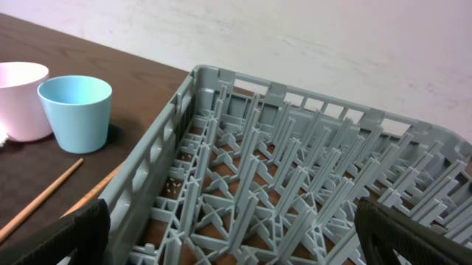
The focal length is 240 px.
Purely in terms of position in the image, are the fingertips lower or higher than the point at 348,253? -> Higher
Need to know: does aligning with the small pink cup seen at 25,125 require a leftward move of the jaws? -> Yes
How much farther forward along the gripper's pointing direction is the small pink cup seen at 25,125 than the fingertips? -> 19.3 cm
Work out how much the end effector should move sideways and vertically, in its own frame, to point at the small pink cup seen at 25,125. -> 25.6 cm left, 4.3 cm down
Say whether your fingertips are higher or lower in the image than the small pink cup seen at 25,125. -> Lower
